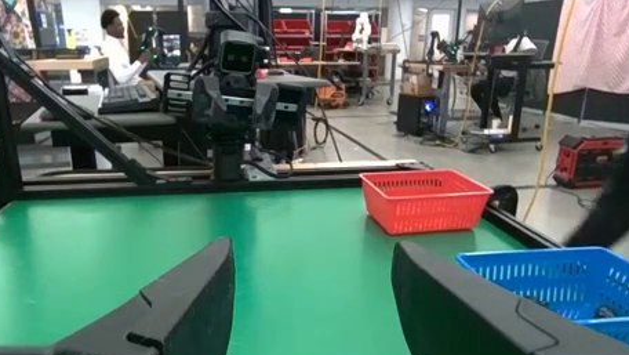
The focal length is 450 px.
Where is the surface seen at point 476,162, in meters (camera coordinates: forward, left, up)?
(3.462, -1.203, 0.112)

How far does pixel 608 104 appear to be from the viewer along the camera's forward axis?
163.34 inches

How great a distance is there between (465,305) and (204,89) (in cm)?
52.2

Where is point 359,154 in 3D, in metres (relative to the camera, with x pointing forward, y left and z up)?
(3.497, -0.336, 0.180)

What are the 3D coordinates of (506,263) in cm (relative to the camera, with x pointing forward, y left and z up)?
(46.3, -19.1, -8.6)

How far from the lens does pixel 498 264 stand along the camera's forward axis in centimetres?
46.1

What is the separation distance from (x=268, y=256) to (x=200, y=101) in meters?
0.219

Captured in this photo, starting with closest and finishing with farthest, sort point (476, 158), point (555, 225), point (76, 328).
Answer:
1. point (76, 328)
2. point (555, 225)
3. point (476, 158)

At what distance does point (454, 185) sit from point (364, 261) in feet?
0.933

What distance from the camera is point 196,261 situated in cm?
8.8

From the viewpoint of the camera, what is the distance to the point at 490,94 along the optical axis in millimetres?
3949

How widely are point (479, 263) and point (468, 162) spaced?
3.158m

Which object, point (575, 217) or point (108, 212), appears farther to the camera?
point (575, 217)

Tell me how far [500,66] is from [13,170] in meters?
3.938

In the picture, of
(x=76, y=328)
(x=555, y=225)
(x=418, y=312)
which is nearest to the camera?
(x=418, y=312)

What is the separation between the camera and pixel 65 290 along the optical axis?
484mm

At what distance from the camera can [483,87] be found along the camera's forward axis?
13.159 feet

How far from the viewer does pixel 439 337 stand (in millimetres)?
83

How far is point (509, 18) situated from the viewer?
14.007 ft

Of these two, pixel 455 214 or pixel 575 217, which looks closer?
pixel 455 214

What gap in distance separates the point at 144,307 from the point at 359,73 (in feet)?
15.862

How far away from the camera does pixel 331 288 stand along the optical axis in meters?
0.519
